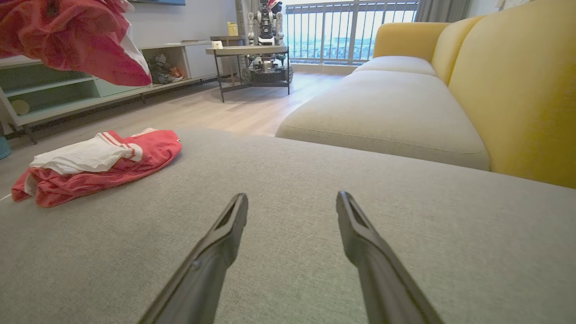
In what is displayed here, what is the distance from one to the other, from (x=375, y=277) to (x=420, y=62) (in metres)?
2.272

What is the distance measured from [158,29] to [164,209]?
9.490ft

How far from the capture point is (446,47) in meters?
1.521

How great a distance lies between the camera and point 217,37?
278.5cm

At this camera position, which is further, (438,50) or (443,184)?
(438,50)

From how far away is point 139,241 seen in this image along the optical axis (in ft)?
0.766

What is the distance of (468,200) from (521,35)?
612mm

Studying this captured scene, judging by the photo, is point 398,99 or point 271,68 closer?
point 398,99

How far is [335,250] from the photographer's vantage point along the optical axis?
0.692 ft

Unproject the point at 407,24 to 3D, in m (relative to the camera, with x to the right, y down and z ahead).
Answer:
(1.240, -1.635, 2.260)

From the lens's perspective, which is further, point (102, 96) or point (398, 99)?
point (102, 96)

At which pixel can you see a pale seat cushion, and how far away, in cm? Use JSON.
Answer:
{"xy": [391, 108], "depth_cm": 66.6}

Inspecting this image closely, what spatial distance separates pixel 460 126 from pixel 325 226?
0.592 meters

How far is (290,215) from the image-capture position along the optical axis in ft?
0.825

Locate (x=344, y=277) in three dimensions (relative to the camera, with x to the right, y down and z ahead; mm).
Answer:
(48, 83, 189)

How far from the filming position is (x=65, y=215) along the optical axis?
27.5 cm

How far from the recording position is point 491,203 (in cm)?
26.4

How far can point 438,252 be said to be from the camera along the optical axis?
204 mm
